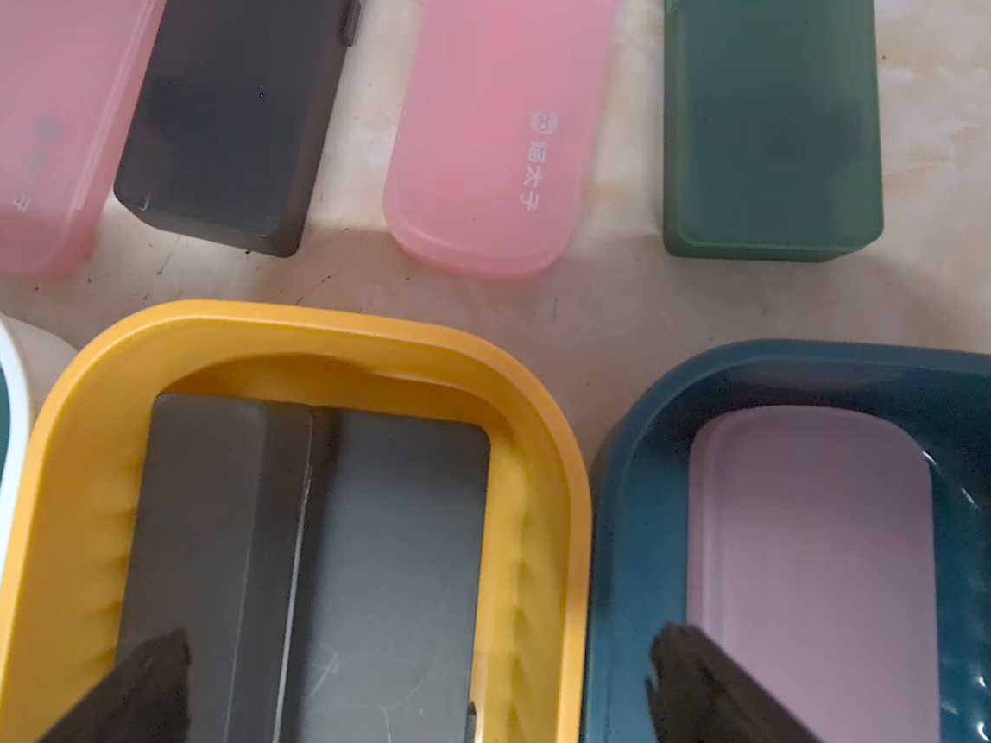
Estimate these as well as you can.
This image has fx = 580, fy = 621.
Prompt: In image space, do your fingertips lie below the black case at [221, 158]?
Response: yes

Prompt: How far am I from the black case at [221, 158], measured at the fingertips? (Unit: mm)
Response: 197 millimetres

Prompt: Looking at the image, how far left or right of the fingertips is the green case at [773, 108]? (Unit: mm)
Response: right: 131 millimetres

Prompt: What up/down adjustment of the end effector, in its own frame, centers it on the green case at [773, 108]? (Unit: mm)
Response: up: 66 millimetres

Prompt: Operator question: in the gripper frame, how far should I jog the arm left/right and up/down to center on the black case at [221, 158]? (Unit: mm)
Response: left: 81 millimetres; up: 50 millimetres

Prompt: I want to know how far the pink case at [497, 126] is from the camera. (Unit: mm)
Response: 233 millimetres

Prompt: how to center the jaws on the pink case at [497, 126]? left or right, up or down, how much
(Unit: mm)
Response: right: 28 millimetres; up: 59 millimetres

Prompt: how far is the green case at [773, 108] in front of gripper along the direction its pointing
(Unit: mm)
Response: 176 millimetres

